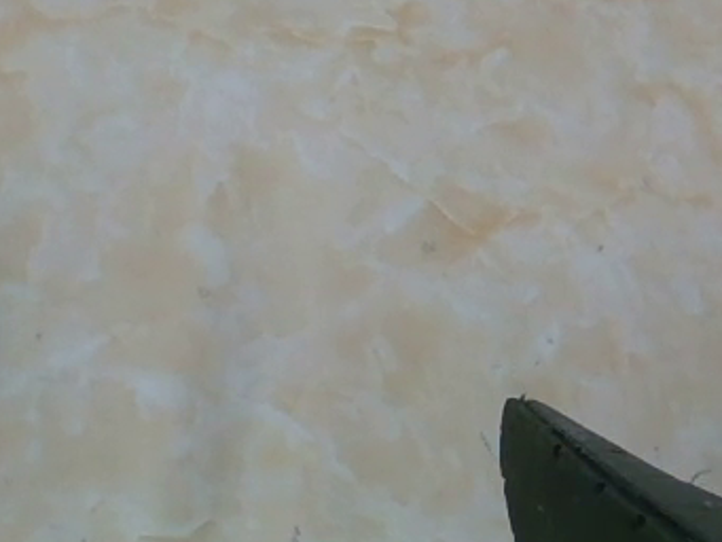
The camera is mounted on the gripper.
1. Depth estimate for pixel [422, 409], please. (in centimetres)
The camera is 36.7 cm from pixel [422, 409].
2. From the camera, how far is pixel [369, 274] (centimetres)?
About 37.5 cm from the camera.
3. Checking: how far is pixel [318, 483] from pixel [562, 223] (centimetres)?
16.7 cm or so.
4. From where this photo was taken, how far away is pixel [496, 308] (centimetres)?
That's 39.6 cm.
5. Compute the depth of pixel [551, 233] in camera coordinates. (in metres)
I'd say 0.419 m.
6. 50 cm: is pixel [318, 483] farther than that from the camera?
no
